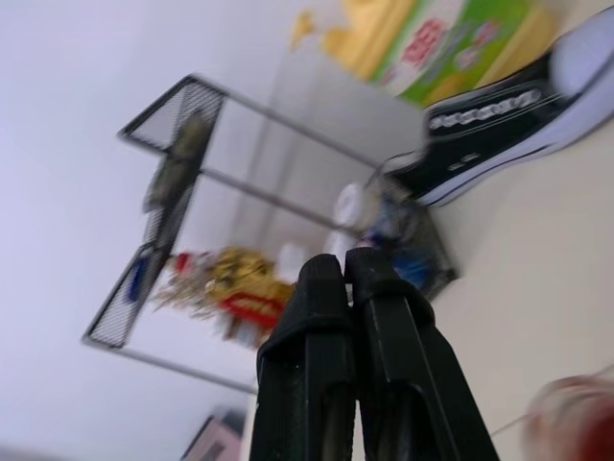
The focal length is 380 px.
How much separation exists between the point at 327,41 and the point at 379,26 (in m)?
0.059

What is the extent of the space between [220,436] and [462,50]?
3.424 feet

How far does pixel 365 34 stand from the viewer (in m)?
0.377

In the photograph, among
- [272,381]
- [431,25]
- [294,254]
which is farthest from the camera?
[294,254]

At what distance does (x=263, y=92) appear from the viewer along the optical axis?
514mm

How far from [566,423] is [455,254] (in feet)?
0.811

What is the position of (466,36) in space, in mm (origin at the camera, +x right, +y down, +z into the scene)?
(159, -189, 360)

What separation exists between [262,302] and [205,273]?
8.2 cm

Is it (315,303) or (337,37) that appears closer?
(315,303)

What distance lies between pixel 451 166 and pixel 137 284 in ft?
1.253

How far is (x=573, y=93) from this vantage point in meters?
0.265

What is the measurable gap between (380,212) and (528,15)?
23.7 cm

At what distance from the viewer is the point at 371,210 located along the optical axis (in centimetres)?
42.6

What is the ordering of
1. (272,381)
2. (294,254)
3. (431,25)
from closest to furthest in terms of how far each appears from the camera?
(272,381) < (431,25) < (294,254)

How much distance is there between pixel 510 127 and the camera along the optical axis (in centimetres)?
31.1

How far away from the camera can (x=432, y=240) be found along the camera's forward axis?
1.381ft

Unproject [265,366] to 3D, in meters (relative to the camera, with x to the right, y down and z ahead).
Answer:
(-0.006, 0.023, 0.065)

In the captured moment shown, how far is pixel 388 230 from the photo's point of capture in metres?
0.432

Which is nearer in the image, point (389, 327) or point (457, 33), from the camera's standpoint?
point (389, 327)

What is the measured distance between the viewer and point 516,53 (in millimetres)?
364

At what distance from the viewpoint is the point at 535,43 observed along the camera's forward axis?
0.361 meters

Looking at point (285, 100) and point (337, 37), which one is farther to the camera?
point (285, 100)

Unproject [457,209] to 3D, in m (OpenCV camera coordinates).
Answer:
(0.169, -0.025, 0.411)
